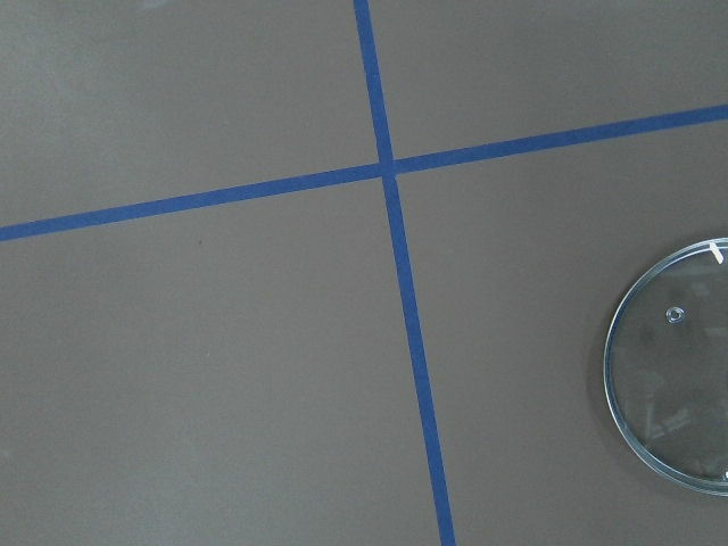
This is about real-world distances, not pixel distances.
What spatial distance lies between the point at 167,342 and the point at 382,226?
0.17 meters

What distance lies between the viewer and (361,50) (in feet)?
1.21

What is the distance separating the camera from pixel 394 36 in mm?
369

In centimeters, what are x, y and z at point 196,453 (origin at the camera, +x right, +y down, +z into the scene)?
(-12.1, 12.8, 37.9)

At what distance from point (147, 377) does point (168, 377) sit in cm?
1.6

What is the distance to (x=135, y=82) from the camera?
37.7 centimetres

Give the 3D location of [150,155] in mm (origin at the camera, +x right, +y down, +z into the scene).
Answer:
(-152, -86, 377)

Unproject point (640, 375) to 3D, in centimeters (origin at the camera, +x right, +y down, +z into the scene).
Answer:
(19.1, 7.0, 36.4)

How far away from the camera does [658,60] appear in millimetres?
362

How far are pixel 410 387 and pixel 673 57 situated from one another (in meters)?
0.29

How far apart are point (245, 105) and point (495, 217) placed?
19.3 centimetres

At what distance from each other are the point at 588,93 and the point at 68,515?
1.569 ft

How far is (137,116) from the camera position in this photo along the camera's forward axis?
377 millimetres

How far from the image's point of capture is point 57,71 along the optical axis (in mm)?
379

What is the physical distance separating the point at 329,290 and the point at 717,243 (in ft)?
0.87

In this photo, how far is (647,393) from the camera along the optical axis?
363 millimetres

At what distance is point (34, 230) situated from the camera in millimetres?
382

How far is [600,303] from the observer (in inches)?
14.43
